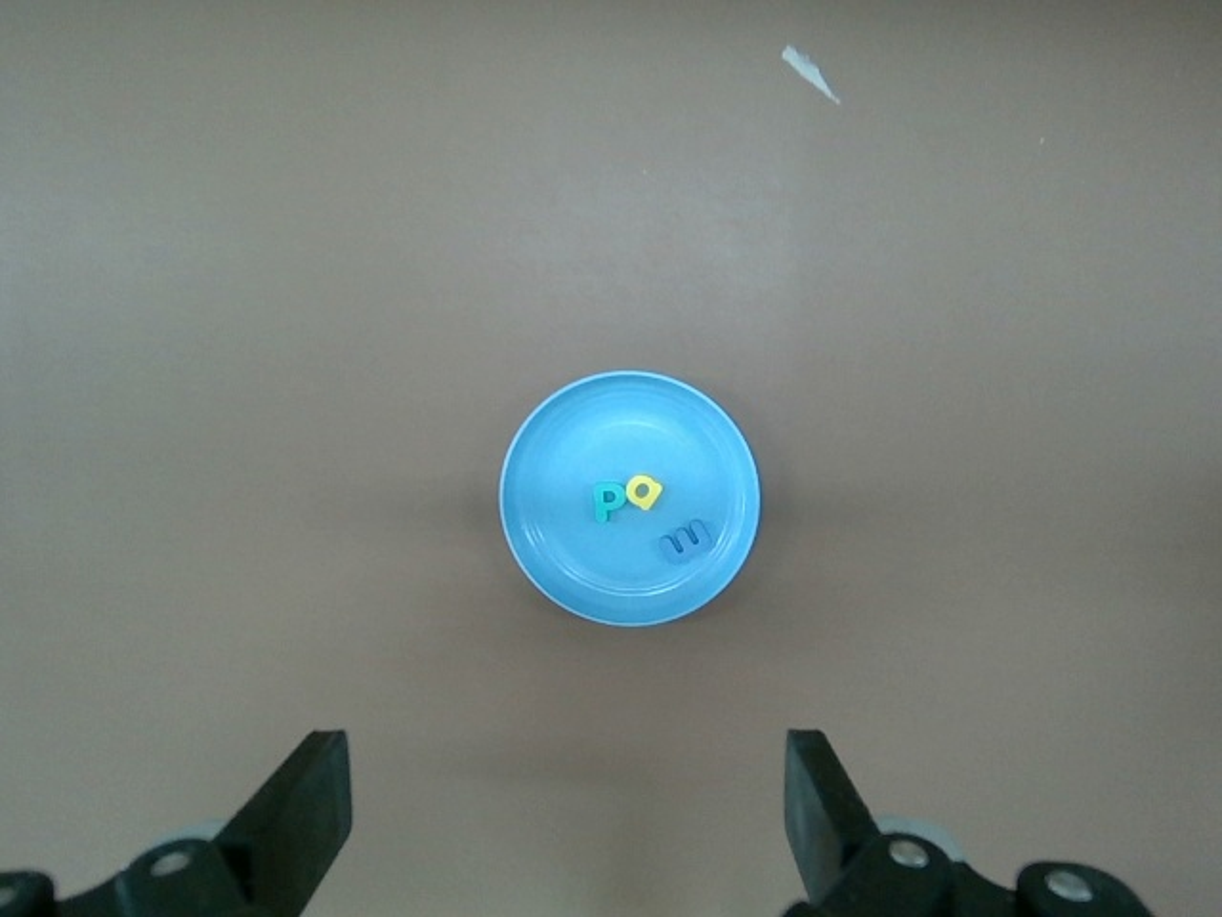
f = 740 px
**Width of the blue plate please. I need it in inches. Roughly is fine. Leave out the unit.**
8

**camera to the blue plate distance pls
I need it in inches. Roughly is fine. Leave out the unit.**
23

